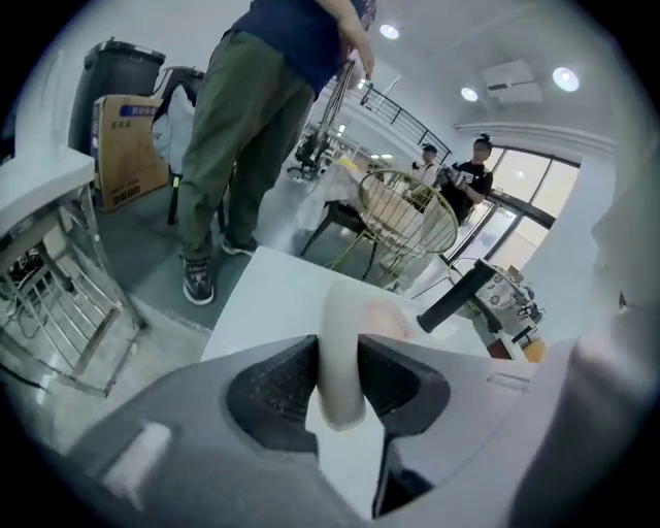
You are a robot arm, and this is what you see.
Euclidean distance the surface at (x=279, y=337) to the surface at (x=378, y=130) ... 6.2 metres
Euclidean distance the surface at (x=355, y=153) to the surface at (x=367, y=134) ... 0.8 metres
Euclidean distance the surface at (x=459, y=321) to the surface at (x=277, y=241) ... 1.1 metres
distance from camera to the surface at (x=277, y=241) ... 1.1 metres
greater camera distance (the surface at (x=367, y=134), the surface at (x=458, y=264)) ... the surface at (x=367, y=134)
the surface at (x=355, y=153) depth value ... 4.8 metres
